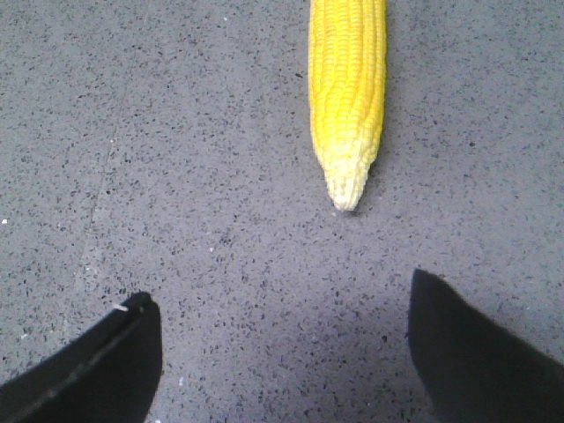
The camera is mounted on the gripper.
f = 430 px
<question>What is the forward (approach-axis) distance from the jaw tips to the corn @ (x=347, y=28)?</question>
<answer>195mm</answer>
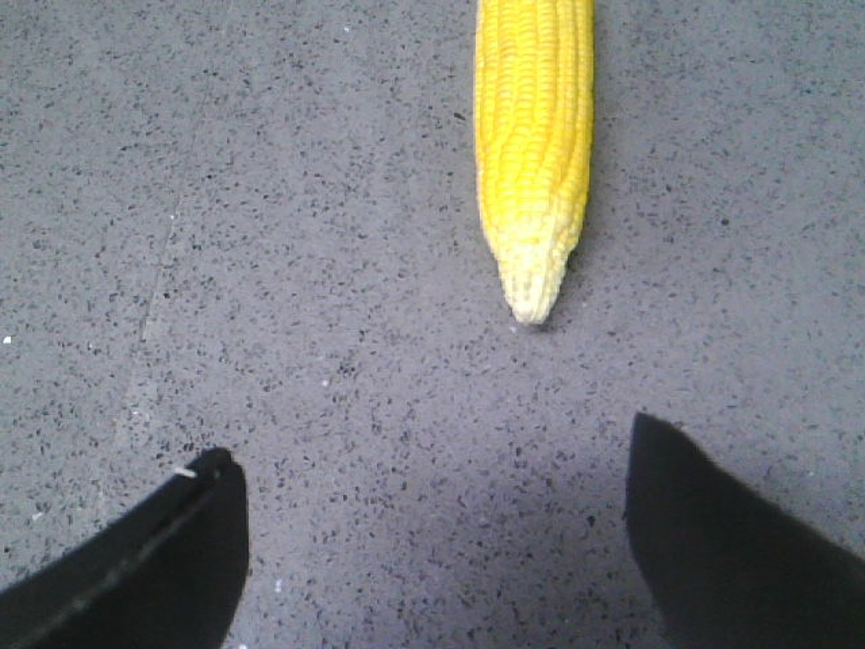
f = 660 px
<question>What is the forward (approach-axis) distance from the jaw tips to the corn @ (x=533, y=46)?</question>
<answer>194mm</answer>
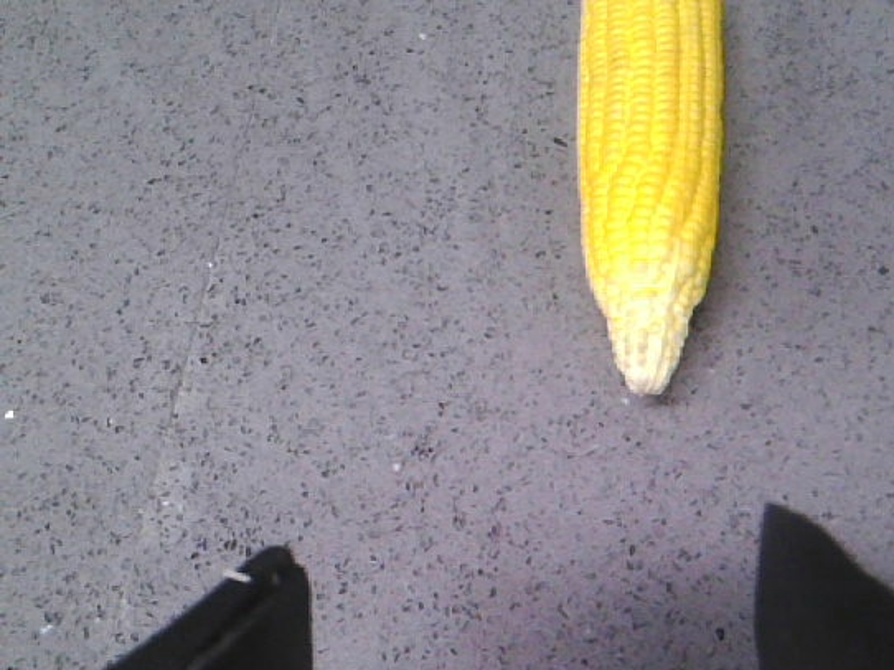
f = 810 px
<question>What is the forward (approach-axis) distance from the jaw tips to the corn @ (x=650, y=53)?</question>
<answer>196mm</answer>
